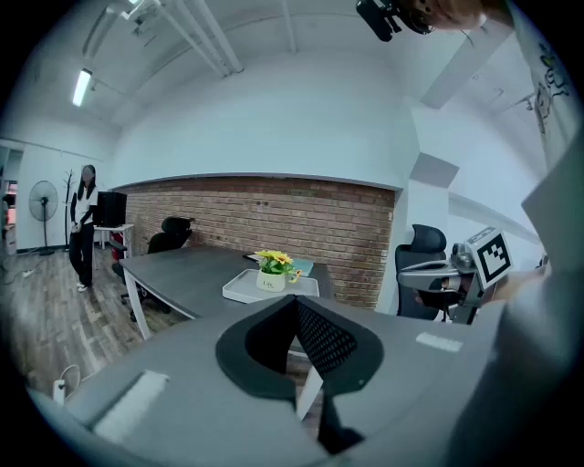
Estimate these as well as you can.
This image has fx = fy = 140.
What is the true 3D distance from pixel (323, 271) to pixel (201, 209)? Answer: Close to 128.3 cm.
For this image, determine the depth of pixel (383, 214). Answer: The camera is 100.2 cm from pixel (383, 214).
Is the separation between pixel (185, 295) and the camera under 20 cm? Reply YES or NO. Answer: NO
